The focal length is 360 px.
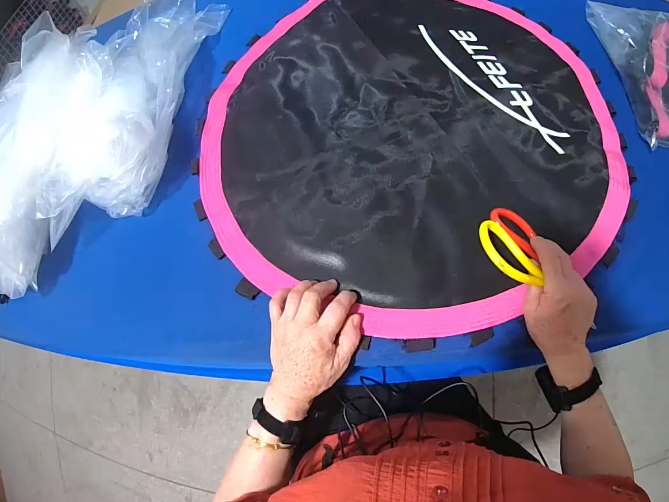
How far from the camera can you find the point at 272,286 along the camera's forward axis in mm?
474

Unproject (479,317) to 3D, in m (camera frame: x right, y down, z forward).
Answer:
(0.178, 0.084, 0.410)

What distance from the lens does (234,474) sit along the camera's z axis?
1.209 ft

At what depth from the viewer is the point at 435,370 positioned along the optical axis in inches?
19.43

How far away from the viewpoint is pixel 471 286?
16.93 inches

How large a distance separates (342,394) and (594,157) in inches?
21.34

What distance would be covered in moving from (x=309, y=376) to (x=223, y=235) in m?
0.238

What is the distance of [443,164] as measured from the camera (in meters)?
0.482

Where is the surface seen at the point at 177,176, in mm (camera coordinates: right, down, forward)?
(-266, -122, 545)

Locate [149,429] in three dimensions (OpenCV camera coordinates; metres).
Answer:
(-0.776, 0.689, 1.157)

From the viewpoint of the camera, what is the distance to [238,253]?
1.616 feet

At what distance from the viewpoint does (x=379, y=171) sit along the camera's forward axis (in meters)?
0.497

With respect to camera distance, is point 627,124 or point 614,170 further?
point 627,124

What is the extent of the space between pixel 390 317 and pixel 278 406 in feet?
0.588

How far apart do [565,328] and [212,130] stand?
611mm

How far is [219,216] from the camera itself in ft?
1.682

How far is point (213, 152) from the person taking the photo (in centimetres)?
55.5

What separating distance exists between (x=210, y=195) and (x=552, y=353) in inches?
20.77

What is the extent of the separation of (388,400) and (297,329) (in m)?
0.205
